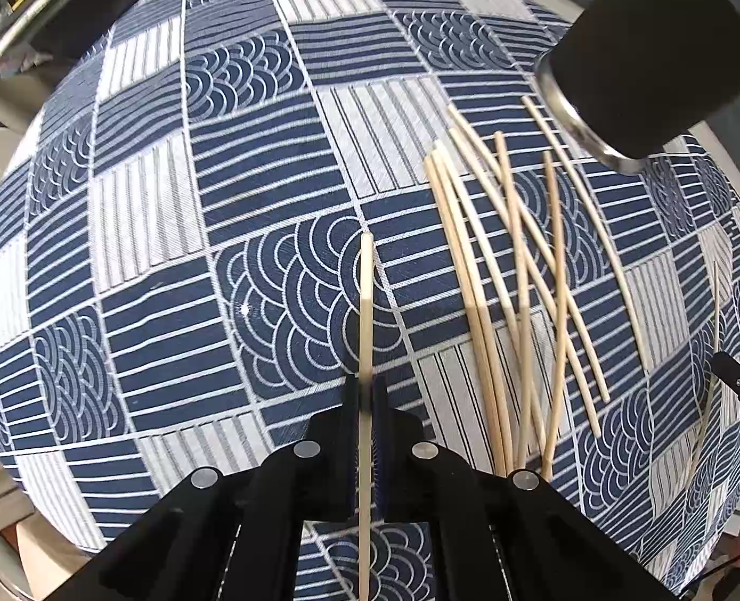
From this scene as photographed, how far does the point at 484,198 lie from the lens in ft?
0.513

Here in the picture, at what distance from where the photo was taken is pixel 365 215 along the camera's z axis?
0.489ft

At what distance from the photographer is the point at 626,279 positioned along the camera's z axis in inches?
6.42

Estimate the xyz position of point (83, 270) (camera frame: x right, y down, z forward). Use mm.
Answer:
(-160, -18, 131)

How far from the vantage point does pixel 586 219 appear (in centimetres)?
16.3

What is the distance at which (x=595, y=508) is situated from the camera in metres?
0.144

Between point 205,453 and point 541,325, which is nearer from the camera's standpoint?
point 205,453

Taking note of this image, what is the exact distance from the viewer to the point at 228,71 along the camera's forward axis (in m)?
0.152

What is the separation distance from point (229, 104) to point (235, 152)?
0.037m

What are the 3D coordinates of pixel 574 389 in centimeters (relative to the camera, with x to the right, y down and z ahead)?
(11.2, 4.9, 15.1)

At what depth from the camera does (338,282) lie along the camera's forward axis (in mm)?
145

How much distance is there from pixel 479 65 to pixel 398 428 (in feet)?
0.722

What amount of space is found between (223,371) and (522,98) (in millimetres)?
235

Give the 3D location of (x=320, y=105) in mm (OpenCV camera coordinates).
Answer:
(-26, -106, 154)

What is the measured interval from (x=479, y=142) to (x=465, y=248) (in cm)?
6.3

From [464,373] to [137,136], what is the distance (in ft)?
0.743

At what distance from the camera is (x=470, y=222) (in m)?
0.154

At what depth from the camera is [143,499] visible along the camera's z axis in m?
0.122

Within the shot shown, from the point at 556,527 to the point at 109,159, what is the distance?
0.254m

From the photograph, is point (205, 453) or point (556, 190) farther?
point (556, 190)
